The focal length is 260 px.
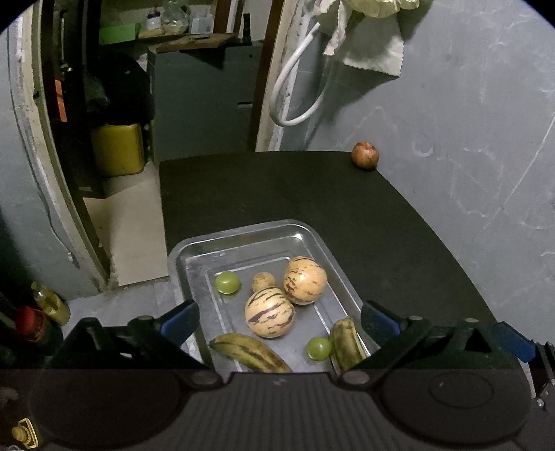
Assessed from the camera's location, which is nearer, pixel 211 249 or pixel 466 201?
pixel 211 249

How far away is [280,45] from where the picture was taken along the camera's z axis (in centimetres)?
57.4

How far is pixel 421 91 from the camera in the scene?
40.0cm

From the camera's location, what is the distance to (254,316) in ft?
0.78

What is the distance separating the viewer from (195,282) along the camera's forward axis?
29.0cm

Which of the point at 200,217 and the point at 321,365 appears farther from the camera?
the point at 200,217

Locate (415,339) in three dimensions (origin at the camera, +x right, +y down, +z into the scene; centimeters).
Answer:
(4.6, 3.4, 7.4)

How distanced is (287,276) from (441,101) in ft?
1.43

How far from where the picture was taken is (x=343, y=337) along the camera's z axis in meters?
0.25

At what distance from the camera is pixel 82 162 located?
104.7cm

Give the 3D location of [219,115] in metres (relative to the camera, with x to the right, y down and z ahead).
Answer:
(-0.267, -0.546, 1.014)

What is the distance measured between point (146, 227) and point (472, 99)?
1.40 m

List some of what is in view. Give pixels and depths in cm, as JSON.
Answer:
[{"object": "small brown fruit", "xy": [263, 282], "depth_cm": 28.0}, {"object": "white hose", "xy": [276, 95], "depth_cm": 54.3}, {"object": "yellow container", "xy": [118, 149], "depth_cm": 128.7}, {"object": "grey wall", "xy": [468, 156], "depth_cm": 35.5}, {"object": "cloth", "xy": [367, 45], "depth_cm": 41.8}, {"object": "red apple", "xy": [364, 155], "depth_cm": 52.1}]

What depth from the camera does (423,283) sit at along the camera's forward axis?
35.9 cm

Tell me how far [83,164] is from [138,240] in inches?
22.17

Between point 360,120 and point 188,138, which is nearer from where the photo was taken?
point 360,120

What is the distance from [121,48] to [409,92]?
5.674 ft

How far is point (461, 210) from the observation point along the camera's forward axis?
394mm
